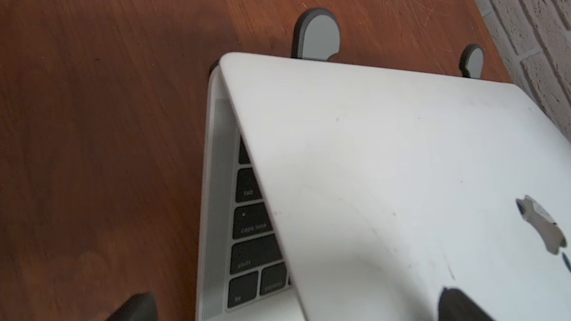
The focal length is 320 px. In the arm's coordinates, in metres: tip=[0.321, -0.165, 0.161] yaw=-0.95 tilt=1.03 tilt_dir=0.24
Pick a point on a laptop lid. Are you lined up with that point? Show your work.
Laptop lid: pixel (398, 161)
Spot straight below the gripper: (299, 302)
Offset right in the picture: about 0.052 m
Offset up in the picture: about 0.050 m
Picture right, in the arm's axes = (cos(yaw), sin(yaw)) = (cos(-0.95), sin(-0.95)) = (0.582, -0.813)
Picture up, in the arm's axes = (-sin(yaw), cos(yaw)) = (0.813, 0.582)
Move = offset right * picture right + offset up * picture up = 0.052 * (0.582, -0.813) + 0.050 * (0.813, 0.582) = (0.071, -0.013) m
Target = tip + move = (0.321, -0.165) + (0.071, -0.013) = (0.392, -0.178) m
Distance to move = sqrt(0.071^2 + (-0.013)^2) = 0.072 m
Lined up (within 0.02 m)? 0.072 >= 0.02, so no
